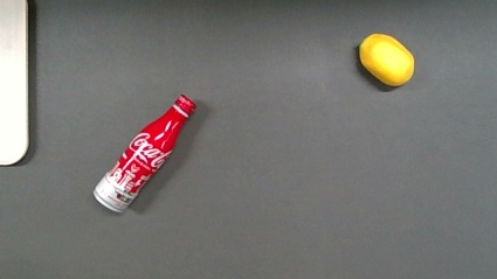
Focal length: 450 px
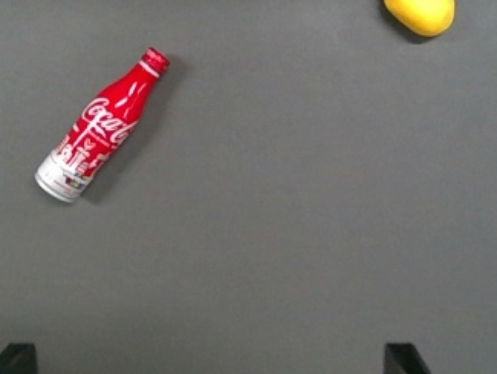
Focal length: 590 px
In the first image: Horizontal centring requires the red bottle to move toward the right.
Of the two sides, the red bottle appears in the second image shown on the left.
